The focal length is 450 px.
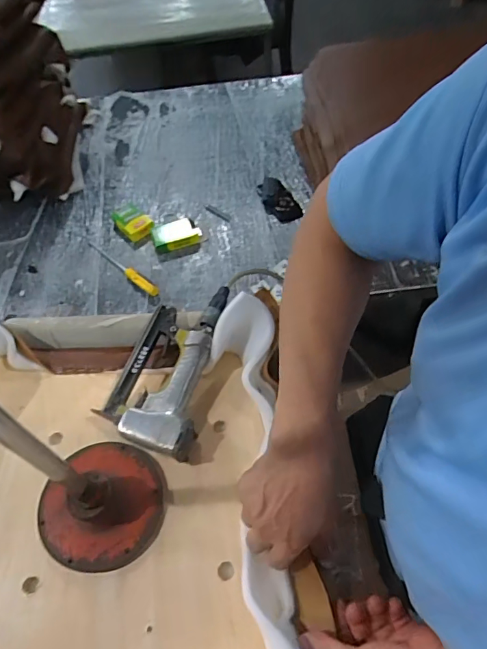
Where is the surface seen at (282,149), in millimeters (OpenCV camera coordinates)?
(125, -567, 1463)

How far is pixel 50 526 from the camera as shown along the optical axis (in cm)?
53.8

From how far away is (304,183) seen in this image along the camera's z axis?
53.94 inches

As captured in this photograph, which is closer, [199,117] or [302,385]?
[302,385]

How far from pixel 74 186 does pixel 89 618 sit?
48.74 inches

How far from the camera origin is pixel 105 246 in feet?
4.20

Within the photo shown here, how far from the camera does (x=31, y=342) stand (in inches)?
26.94

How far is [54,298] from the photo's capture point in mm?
1187

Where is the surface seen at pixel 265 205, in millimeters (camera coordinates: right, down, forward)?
(64, -344, 1303)

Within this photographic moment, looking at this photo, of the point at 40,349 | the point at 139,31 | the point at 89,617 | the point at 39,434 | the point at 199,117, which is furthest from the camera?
the point at 139,31

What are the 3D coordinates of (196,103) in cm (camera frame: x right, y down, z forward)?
(-16.5, -78.0, 159.5)

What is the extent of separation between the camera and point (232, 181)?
1385mm

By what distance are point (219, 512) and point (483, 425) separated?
0.37 m

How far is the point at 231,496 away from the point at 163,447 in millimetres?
103

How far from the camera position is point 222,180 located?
138.7 cm

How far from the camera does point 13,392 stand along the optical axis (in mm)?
643

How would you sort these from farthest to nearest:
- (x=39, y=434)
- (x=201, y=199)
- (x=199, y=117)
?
(x=199, y=117), (x=201, y=199), (x=39, y=434)

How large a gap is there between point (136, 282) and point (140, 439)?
676 mm

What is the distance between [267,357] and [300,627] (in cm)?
29.9

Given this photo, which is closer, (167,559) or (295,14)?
(167,559)

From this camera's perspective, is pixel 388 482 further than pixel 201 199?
No

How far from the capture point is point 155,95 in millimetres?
1642

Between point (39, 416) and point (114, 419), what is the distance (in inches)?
4.86
